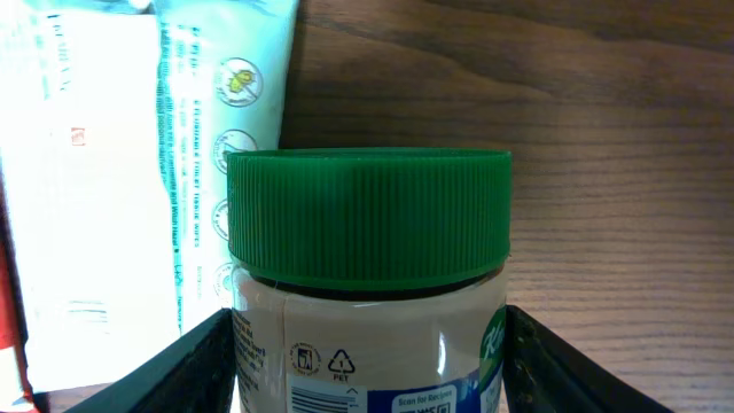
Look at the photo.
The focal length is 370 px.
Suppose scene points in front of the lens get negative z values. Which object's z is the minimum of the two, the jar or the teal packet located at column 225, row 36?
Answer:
The teal packet
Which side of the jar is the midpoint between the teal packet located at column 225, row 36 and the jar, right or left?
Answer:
Left
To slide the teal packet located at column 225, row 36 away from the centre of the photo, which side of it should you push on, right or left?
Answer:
Right
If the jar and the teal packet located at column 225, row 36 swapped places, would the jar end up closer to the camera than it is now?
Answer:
No
